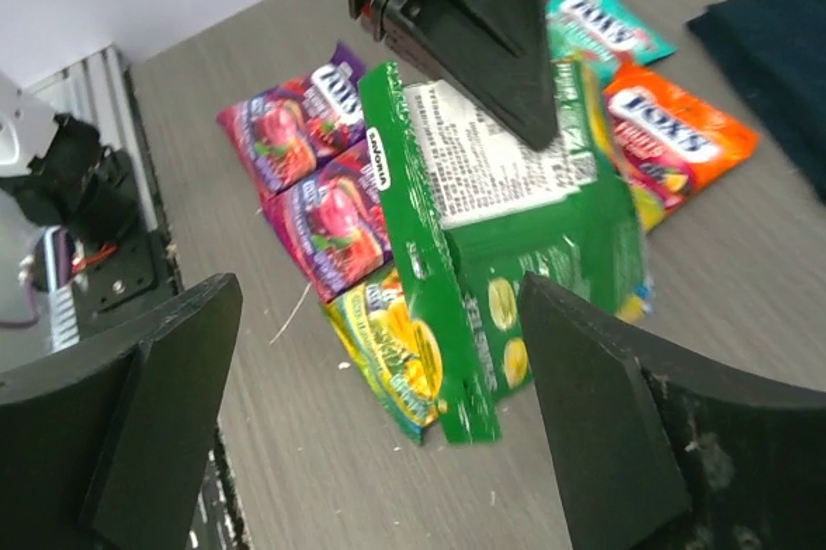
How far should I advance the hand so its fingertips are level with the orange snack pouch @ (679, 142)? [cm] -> Close to 26.1 centimetres.
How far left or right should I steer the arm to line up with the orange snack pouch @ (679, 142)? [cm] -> My estimate is 24.7 centimetres right.
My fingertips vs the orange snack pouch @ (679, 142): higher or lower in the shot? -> The fingertips are lower in the shot.
